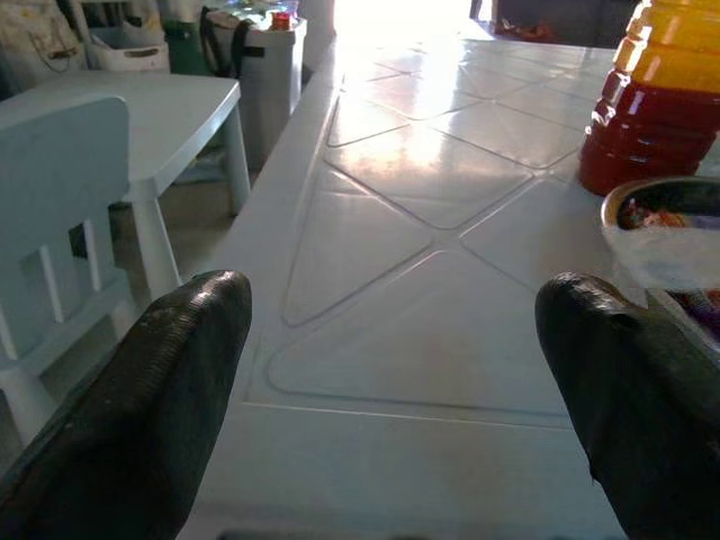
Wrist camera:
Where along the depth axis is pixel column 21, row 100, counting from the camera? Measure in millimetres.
1066
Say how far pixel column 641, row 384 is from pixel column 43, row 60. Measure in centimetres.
159.7
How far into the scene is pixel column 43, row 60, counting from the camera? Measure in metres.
1.237
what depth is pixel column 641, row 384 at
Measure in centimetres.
6.5
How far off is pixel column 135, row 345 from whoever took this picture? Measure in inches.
2.6
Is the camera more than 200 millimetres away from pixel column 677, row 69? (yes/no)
Yes.
